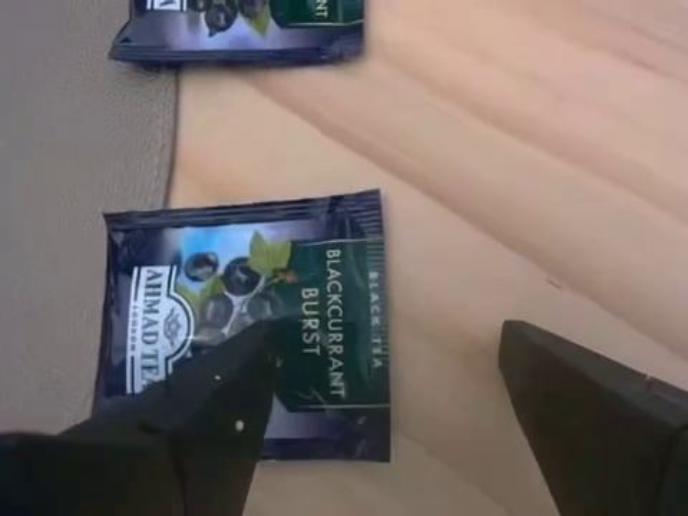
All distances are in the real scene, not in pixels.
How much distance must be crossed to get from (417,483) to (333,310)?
0.044m

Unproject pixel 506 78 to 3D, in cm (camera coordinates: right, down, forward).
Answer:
(4.3, -4.8, 12.3)

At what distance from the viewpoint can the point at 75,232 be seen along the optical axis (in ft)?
0.443

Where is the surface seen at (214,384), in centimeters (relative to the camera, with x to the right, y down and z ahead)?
(-2.0, 1.9, 7.1)

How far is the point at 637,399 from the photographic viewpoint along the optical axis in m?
0.068

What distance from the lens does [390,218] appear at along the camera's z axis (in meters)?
0.120

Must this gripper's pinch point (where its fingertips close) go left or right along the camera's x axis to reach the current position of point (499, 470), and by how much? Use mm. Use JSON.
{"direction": "right", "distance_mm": 23}

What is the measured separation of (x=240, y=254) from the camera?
4.75 inches

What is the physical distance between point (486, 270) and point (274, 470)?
71 mm

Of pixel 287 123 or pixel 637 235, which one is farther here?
pixel 287 123

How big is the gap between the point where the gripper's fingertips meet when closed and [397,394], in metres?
0.014

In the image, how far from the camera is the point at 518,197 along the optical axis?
116 millimetres

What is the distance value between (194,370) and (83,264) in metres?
0.076

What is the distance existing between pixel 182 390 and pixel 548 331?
0.082 metres

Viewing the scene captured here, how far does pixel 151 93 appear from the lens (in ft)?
0.462

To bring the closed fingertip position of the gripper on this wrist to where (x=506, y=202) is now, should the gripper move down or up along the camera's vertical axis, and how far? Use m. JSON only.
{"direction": "up", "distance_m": 0.033}

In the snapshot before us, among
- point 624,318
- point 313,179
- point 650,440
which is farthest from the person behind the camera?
point 313,179

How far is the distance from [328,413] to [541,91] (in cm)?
9.8

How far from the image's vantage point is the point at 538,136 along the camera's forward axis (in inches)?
4.65

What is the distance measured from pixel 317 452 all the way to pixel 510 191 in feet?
0.258

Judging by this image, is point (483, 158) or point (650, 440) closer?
point (650, 440)

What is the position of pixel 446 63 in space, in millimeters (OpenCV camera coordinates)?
(28, -53, 127)

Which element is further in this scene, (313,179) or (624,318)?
(313,179)

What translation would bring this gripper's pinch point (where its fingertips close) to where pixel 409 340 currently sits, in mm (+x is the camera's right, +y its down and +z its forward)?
(3, 1, 4)

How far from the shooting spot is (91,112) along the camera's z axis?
14.3cm

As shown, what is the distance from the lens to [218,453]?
70 millimetres

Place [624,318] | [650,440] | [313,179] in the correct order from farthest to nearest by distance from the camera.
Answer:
[313,179] → [624,318] → [650,440]
